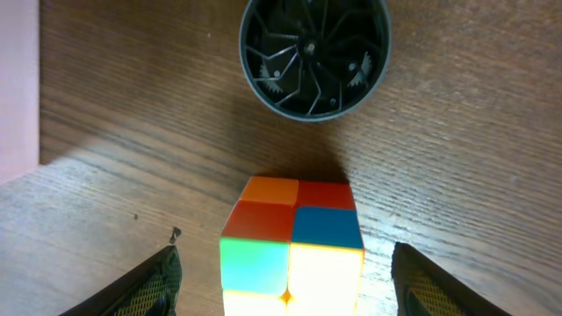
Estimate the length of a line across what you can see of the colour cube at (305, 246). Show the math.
True span ≈ 5.1 cm
Endpoints: (219, 246), (363, 246)
Span in the image = 363 - 219 = 144 px
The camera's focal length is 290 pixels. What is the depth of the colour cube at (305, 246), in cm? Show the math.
Distance = focal length · true span / span in the image = 290 · 5.1 / 144 = 10.3 cm
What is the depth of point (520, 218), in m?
0.133
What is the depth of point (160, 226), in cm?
16.3
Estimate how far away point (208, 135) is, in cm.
13.9
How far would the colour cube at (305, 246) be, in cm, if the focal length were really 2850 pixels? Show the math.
Distance = focal length · true span / span in the image = 2850 · 5.1 / 144 = 100.9 cm
